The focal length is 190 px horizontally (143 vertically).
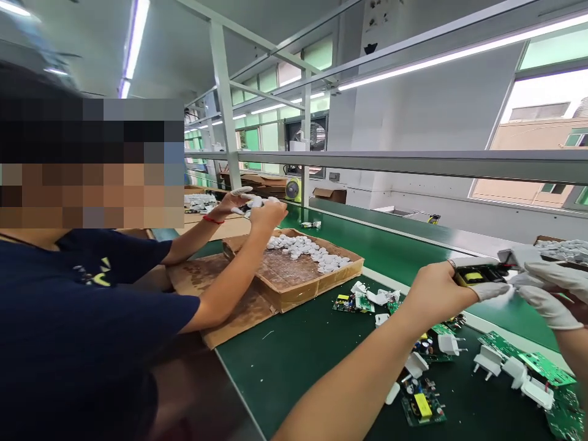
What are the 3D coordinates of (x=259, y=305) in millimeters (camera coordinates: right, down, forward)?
(-69, 246, 474)

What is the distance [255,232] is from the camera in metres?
0.471

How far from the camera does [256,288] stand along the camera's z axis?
53.4 cm

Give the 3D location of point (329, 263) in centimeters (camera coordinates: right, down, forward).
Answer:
(10.5, 17.3, 58.7)

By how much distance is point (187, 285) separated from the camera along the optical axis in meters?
0.600

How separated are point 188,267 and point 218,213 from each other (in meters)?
0.242

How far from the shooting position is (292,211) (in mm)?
1960

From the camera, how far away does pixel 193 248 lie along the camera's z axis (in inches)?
26.83

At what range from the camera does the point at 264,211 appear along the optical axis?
49.4 cm

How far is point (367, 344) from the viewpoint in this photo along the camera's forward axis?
0.576ft

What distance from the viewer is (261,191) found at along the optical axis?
7.117ft

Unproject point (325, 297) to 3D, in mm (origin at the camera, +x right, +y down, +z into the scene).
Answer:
(72, 242, 461)

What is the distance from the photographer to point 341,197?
2843mm
